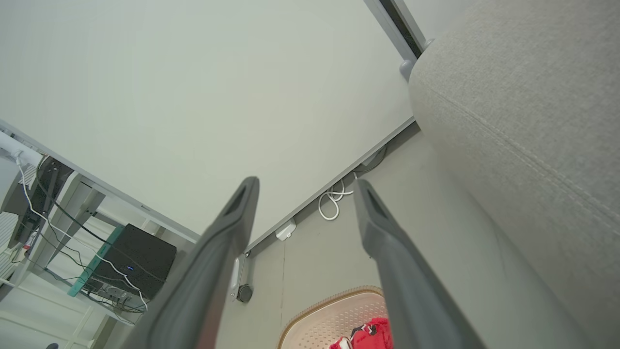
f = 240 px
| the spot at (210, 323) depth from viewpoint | 61 millimetres |
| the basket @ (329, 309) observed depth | 482 millimetres |
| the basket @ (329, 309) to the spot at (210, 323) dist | 491 millimetres |
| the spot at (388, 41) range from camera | 624 millimetres |
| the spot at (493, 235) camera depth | 467 millimetres |
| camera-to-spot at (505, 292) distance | 401 millimetres |
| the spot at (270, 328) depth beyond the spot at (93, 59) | 170 millimetres |
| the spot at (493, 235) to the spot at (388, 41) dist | 531 millimetres |
